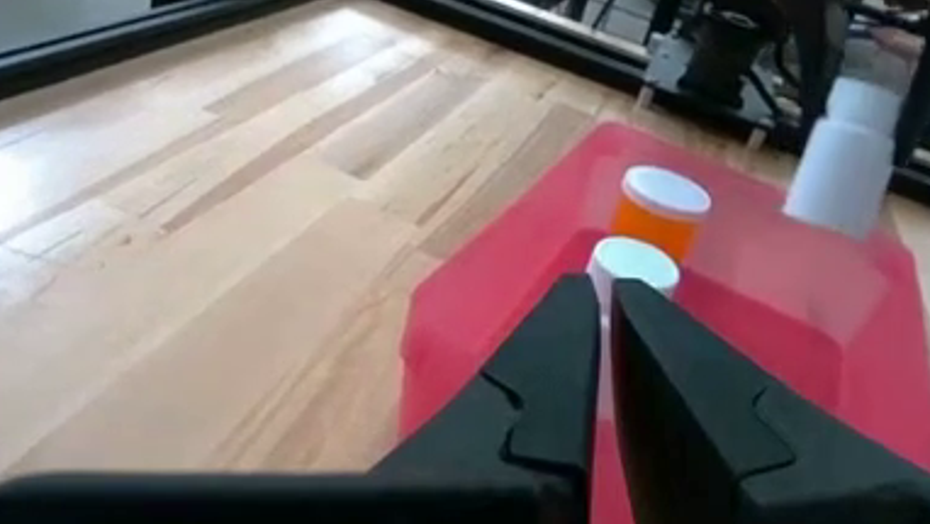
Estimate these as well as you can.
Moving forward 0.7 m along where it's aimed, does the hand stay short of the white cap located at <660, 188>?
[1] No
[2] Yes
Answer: 1
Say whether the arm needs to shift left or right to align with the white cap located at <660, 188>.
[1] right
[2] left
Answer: 1
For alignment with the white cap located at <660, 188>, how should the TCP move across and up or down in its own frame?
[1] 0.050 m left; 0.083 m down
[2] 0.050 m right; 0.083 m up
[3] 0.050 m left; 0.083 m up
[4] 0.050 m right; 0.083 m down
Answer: 4
